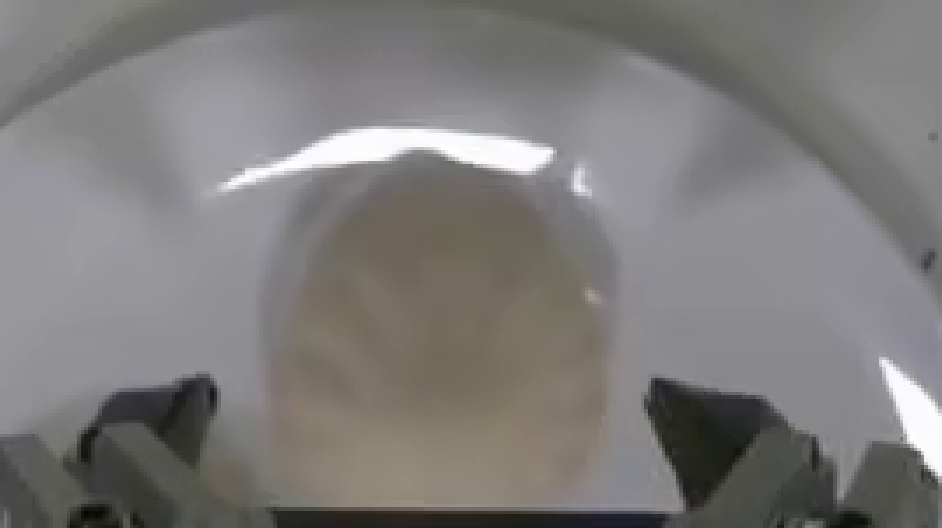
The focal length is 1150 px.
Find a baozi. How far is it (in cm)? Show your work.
Position in the image: (435, 333)
Edges: (271, 333), (607, 333)
Apparent size = 607 − 271 = 336 px
Real size ≈ 8.2 cm
Distance from the camera = focal length × real size / apparent size = 1150 × 8.2 / 336 = 28.1 cm
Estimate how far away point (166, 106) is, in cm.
26.2
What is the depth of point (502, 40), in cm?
27.0
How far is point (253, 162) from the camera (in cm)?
26.8
